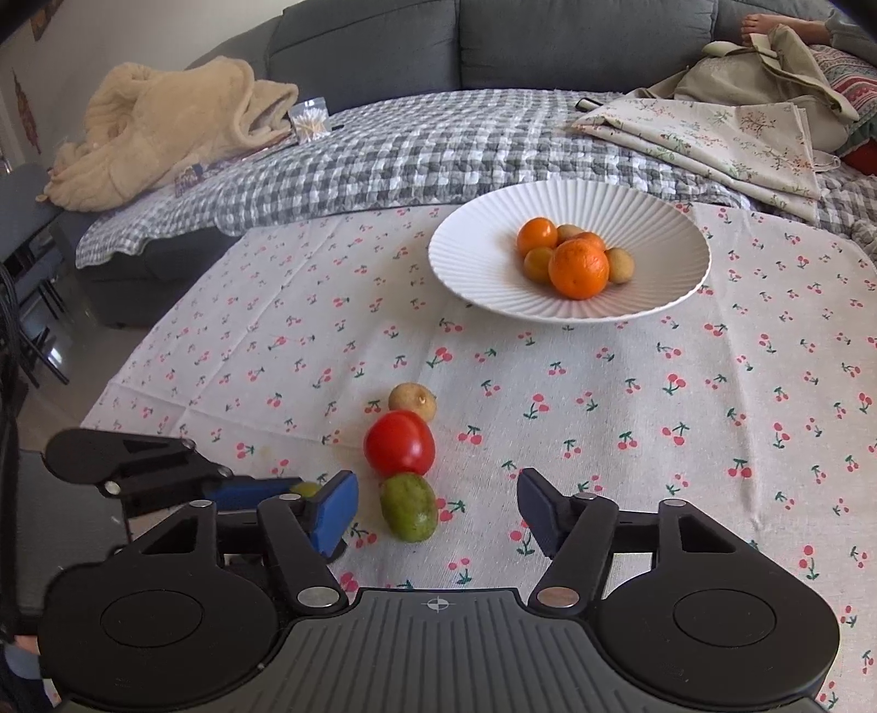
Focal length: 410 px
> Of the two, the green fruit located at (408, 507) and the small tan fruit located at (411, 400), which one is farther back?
From the camera's viewpoint, the farther of the green fruit located at (408, 507) and the small tan fruit located at (411, 400) is the small tan fruit.
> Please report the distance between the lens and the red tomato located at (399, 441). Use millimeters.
The range from the camera to the red tomato located at (399, 441) is 203mm.
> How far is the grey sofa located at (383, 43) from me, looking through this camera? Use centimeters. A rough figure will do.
In camera coordinates, the grey sofa located at (383, 43) has a depth of 74cm.
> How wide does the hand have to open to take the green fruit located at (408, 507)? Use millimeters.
The width of the green fruit located at (408, 507) is 26mm.
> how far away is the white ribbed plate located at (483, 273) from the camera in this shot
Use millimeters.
The camera sees the white ribbed plate located at (483, 273) at a depth of 293mm.
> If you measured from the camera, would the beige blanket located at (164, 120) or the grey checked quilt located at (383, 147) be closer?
Of the beige blanket located at (164, 120) and the grey checked quilt located at (383, 147), the lower depth value goes to the grey checked quilt.
